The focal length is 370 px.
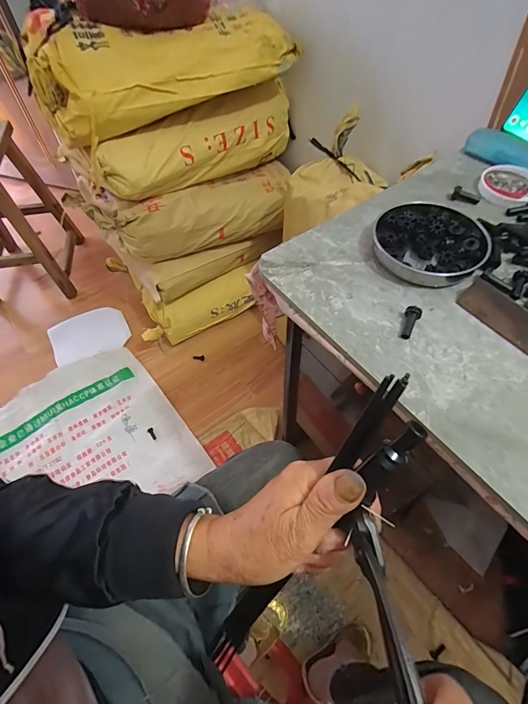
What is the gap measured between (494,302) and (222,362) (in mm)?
1013

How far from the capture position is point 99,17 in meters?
0.84

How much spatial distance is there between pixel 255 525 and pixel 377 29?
165.1 cm

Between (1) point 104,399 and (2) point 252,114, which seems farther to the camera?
(1) point 104,399

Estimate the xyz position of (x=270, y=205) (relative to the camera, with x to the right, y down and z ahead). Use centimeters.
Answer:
(2.0, -46.1, 117.7)

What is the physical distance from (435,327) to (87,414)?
3.763 feet

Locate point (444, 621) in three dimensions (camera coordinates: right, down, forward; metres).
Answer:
(0.432, 0.647, 0.896)

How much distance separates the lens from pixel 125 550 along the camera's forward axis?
0.842 ft

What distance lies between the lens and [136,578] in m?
0.25

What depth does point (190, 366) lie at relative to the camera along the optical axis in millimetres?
1337

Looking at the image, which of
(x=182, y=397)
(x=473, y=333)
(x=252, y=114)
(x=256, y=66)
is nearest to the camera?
(x=473, y=333)

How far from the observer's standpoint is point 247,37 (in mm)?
917

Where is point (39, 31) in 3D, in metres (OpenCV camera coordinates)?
(-0.512, -0.731, 0.851)

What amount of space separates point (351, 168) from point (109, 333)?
1.04 m

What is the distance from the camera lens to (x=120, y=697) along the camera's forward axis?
277mm

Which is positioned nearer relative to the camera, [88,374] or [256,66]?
[256,66]

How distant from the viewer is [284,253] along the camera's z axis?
1.649 ft

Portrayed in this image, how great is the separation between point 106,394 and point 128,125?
81.5 cm

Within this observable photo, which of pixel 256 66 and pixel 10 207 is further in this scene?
pixel 10 207

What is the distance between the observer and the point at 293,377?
2.288 feet

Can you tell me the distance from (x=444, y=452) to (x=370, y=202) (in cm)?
37.7

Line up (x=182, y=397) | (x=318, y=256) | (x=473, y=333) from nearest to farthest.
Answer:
1. (x=473, y=333)
2. (x=318, y=256)
3. (x=182, y=397)

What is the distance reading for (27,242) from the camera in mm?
1399
